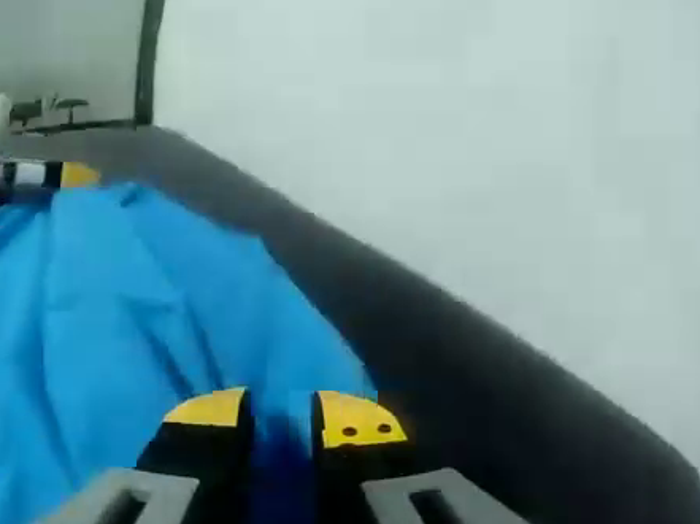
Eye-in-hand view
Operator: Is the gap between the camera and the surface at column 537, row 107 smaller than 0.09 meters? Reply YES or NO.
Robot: NO.
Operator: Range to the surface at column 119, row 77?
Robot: Around 0.636 meters.
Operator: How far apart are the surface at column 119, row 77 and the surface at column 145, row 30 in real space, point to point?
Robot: Around 0.146 meters.
